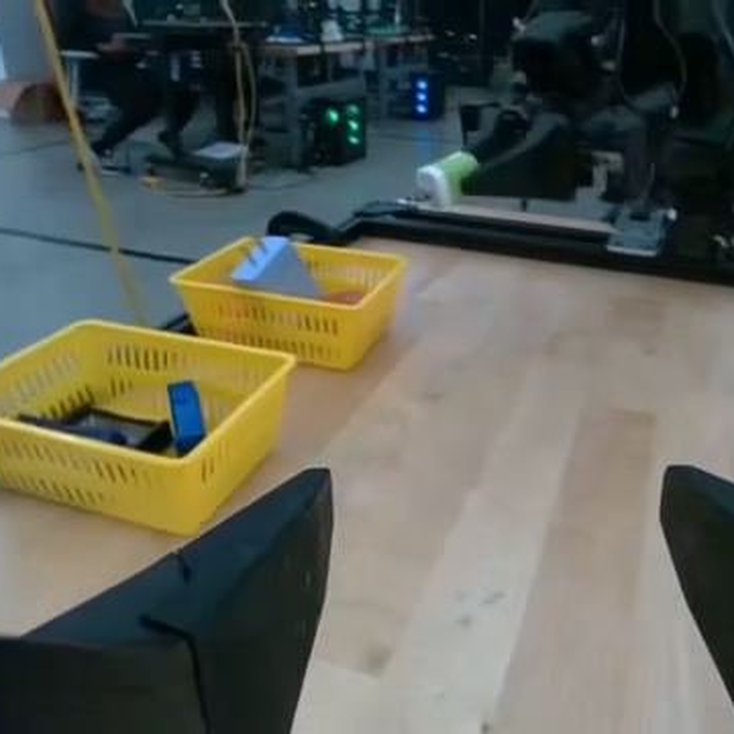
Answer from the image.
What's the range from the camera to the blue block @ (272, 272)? 462 mm
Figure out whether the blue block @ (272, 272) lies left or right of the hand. left
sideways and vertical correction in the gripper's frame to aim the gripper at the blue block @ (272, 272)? left 124 mm, then down 35 mm
